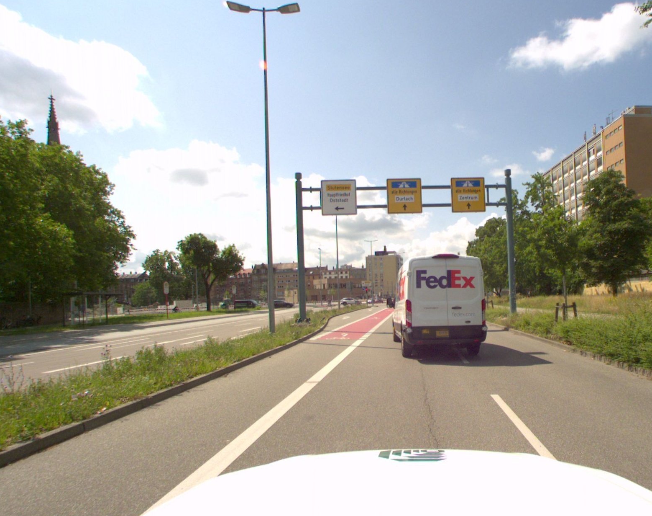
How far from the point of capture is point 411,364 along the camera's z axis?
8.74 metres

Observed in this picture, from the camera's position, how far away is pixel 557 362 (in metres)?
8.02

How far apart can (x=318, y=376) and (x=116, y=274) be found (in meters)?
61.0

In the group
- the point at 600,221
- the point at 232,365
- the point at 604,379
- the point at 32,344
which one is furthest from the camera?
the point at 600,221

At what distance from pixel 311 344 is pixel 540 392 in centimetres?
878

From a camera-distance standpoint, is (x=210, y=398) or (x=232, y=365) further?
(x=232, y=365)

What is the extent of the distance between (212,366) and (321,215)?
42.5 ft

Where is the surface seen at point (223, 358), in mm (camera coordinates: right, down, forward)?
(-2175, 2233, 9510)

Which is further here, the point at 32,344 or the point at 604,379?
the point at 32,344

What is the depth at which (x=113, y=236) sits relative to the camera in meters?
45.2

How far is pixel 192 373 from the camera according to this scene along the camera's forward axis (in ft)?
25.9

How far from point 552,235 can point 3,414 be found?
13.2 meters

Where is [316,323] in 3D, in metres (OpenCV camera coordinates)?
(-0.34, 3.16, 20.01)

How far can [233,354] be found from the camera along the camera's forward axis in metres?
9.86

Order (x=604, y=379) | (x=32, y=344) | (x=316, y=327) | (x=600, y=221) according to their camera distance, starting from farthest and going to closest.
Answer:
(x=600, y=221) > (x=32, y=344) > (x=316, y=327) > (x=604, y=379)

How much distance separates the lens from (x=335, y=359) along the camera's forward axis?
10.0 m

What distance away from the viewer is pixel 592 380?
6137 mm

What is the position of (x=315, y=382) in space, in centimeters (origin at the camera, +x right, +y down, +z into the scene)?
(-15, 225, 743)

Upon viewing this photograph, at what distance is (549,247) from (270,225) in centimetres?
993

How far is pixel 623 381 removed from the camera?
19.2 ft

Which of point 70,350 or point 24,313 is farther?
point 24,313

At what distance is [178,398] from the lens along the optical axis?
21.6 ft

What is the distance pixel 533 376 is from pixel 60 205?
38344 mm
